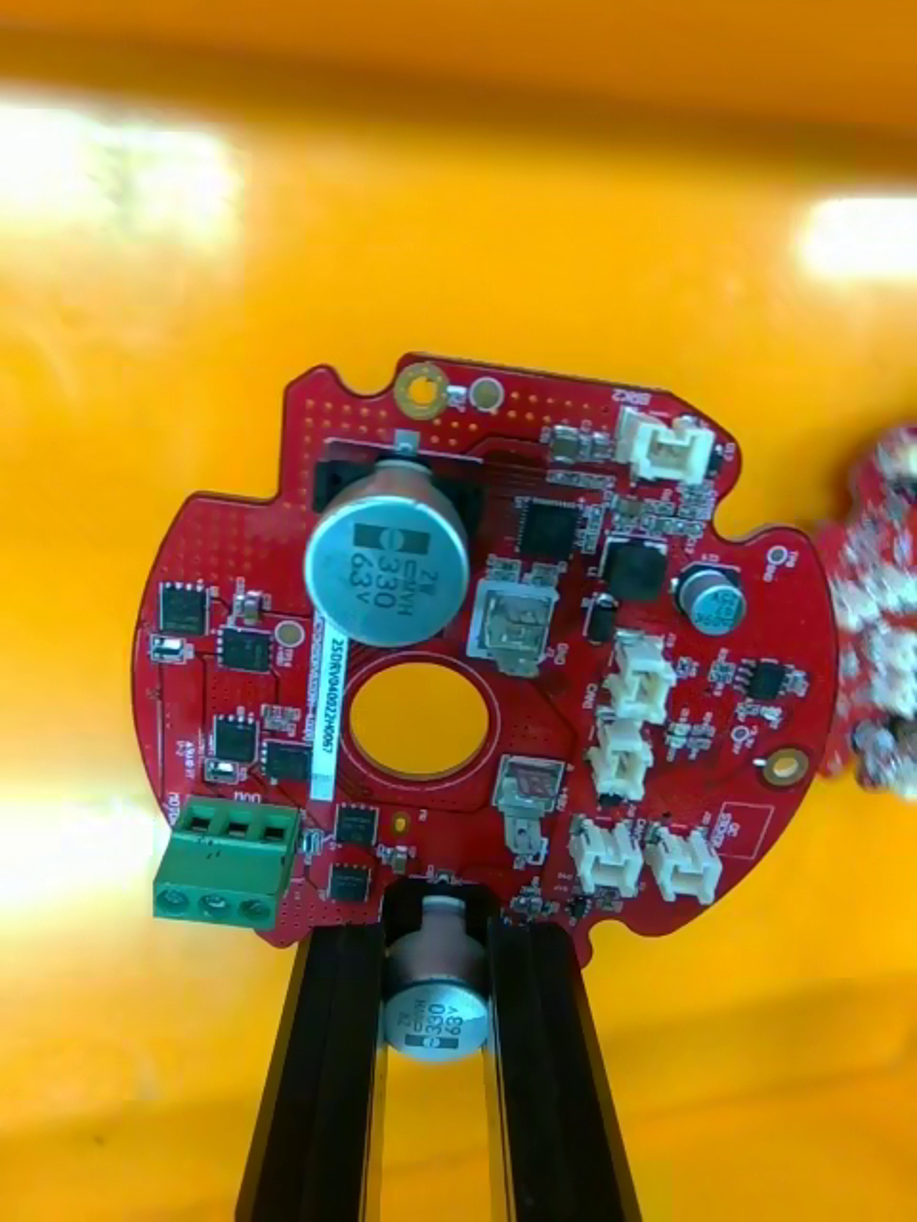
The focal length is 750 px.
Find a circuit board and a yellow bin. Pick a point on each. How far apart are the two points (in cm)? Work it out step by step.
Circuit board: at (639, 711), depth ≈ 13.7 cm
Yellow bin: at (170, 226), depth ≈ 11.9 cm
Gap across the image ≈ 11.3 cm
Depth gap = 13.7 - 11.9 = 1.8 cm
Total distance = sqrt(gap across the image^2 + depth gap^2) = sqrt(11.3^2 + 1.8^2) = 11.4 cm
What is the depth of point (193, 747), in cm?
13.9
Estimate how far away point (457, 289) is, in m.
0.131
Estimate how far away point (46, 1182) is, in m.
0.186
